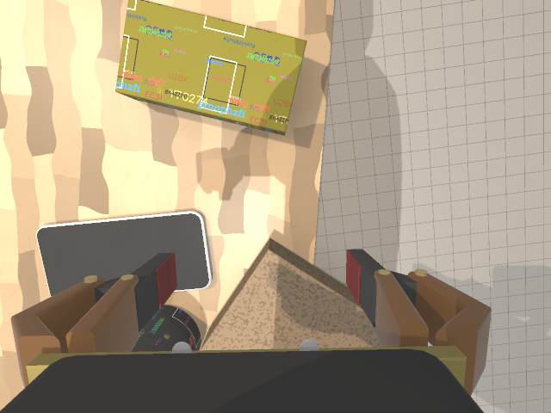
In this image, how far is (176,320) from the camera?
0.916 feet

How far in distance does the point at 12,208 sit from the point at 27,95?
4.26 inches

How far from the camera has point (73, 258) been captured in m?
0.29

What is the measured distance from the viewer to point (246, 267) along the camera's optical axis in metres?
0.29

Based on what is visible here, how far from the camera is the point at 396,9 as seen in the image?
258 mm

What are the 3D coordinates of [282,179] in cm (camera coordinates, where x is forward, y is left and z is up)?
(28.1, -0.7, 2.5)

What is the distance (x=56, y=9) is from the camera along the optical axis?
0.853ft

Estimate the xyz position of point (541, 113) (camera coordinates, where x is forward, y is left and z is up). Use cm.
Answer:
(27.0, -23.9, 8.4)

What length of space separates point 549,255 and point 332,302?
221mm

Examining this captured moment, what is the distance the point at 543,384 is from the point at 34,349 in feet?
1.44

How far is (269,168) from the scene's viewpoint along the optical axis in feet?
0.92

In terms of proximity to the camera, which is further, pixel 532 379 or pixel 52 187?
pixel 532 379

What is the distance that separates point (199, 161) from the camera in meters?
0.28

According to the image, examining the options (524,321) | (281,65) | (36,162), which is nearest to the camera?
(281,65)

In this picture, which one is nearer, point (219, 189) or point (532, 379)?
point (219, 189)

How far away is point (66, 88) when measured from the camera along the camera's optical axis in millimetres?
270

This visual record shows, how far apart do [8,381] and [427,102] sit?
19.91 inches
